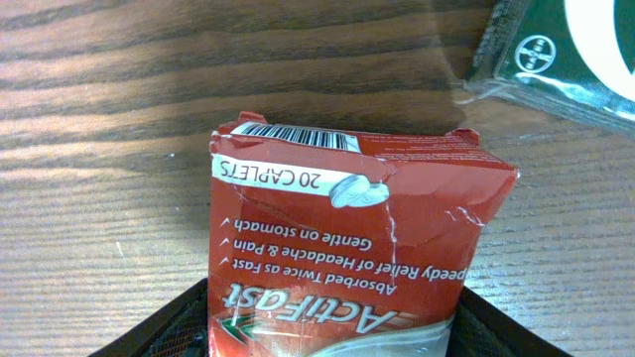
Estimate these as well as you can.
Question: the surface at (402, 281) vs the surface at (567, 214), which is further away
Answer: surface at (567, 214)

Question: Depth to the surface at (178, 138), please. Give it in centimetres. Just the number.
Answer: 11.5

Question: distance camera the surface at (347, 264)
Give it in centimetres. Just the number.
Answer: 6.9

